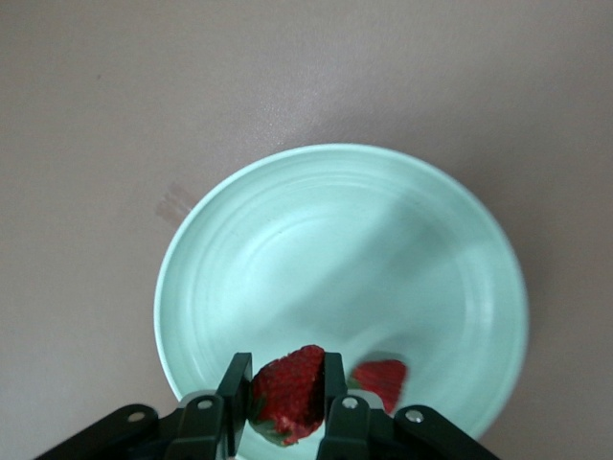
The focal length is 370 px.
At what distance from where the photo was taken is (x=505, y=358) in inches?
7.78

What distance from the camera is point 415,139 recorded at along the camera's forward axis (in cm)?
20.1

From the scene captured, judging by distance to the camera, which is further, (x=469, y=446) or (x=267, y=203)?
(x=267, y=203)

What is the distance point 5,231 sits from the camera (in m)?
0.224

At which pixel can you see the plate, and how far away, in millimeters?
(335,240), 210 millimeters

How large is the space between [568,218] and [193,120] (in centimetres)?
21.4

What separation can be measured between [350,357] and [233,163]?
132mm

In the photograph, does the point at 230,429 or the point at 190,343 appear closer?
the point at 230,429

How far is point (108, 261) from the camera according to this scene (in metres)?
0.225

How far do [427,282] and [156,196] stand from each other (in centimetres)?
16.3

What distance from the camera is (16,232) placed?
0.736 feet

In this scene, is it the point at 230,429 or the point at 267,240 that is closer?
the point at 230,429

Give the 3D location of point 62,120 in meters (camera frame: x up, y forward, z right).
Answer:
(0.065, 0.210, -0.141)

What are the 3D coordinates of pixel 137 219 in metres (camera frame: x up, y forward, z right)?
(0.008, 0.219, -0.102)

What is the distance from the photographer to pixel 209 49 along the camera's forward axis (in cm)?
19.8

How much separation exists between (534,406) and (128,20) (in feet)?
1.055

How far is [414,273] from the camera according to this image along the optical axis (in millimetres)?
209

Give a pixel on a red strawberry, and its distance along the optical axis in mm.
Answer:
[289,396], 132 mm

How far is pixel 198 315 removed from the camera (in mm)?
216
